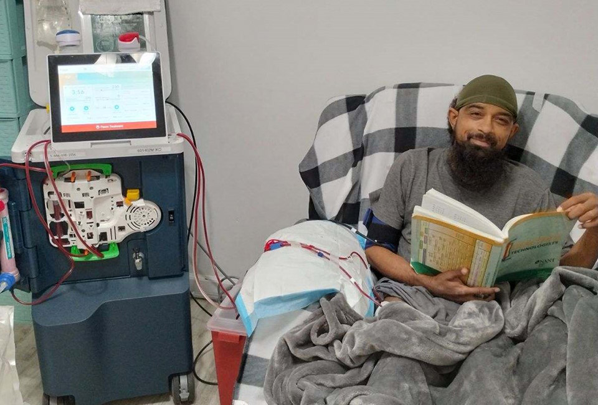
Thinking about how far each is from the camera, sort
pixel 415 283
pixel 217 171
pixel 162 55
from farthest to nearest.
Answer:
pixel 217 171, pixel 162 55, pixel 415 283

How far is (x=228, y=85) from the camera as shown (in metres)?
1.94

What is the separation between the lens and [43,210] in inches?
58.5

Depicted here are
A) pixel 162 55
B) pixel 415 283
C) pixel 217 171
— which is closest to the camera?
pixel 415 283

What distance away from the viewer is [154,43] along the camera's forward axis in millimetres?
1743

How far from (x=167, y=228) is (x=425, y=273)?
0.71m

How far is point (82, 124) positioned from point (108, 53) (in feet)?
0.63

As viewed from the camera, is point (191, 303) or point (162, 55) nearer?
point (162, 55)

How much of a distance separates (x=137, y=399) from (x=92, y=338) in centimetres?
32

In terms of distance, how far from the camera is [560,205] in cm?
132

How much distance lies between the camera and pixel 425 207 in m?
1.32

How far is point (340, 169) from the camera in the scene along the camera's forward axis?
1688mm

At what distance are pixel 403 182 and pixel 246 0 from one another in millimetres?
791

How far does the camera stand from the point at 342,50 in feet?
5.94

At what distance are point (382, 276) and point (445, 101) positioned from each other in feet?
1.74

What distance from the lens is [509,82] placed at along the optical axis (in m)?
1.73

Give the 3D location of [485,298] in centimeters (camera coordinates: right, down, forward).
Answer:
(45, 23, 137)

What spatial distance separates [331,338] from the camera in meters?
1.18

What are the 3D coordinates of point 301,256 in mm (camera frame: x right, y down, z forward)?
(5, 129, 1369)

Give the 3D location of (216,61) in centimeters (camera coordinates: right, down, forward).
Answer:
(-28, -47, 191)

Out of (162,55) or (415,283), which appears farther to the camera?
(162,55)

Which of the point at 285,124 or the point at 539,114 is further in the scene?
the point at 285,124

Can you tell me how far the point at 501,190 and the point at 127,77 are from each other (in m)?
1.02
